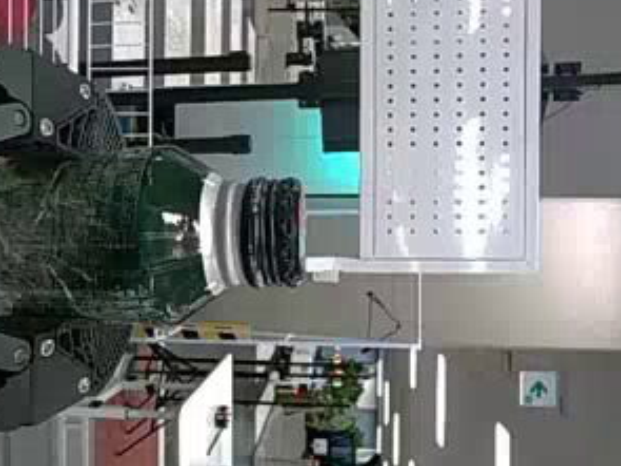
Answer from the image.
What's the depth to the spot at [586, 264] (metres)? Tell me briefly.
Estimated at 2.09 m.
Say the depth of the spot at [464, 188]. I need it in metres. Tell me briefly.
The spot at [464, 188] sits about 0.51 m away.
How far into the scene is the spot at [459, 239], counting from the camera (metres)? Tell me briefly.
It's roughly 0.51 m from the lens.
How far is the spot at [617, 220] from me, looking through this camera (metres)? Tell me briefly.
It's roughly 2.09 m from the lens.
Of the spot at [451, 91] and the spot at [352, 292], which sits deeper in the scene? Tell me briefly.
The spot at [352, 292], I'd say.
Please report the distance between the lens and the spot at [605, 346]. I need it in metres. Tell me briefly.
Maybe 2.08 m.
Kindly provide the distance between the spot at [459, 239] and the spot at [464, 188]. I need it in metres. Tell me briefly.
They're about 0.06 m apart.
